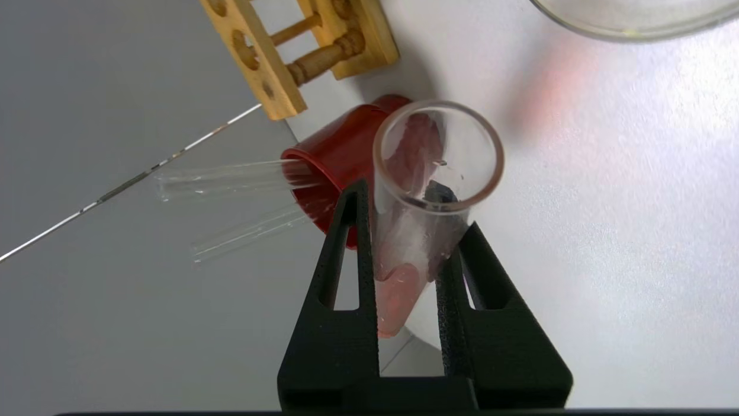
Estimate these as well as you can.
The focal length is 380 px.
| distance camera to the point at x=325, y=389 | 2.6 inches |
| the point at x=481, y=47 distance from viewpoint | 8.1 inches |
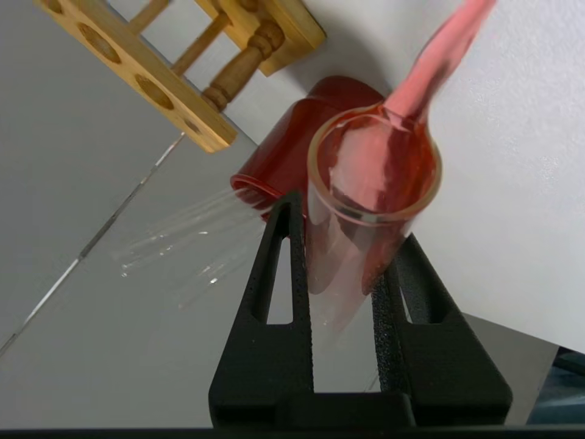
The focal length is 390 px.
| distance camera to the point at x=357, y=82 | 9.2 inches |
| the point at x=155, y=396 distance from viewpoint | 16.5 inches |
